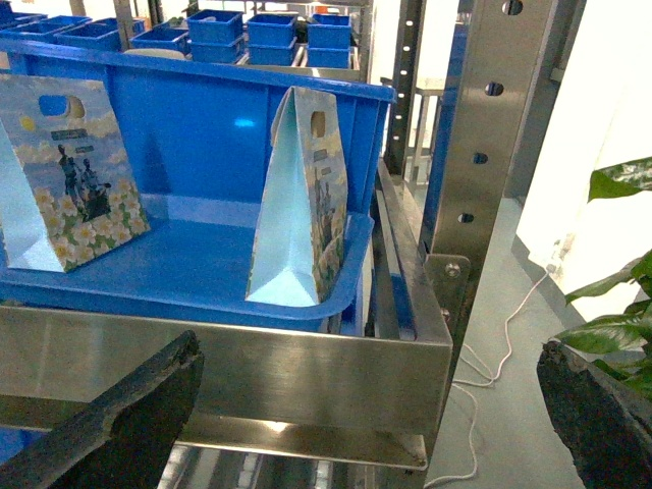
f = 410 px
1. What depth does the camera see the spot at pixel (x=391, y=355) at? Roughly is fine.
Around 25cm
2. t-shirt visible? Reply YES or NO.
NO
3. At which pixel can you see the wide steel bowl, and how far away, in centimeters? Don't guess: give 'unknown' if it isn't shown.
unknown
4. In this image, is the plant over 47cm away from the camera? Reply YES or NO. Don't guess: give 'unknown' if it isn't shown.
YES
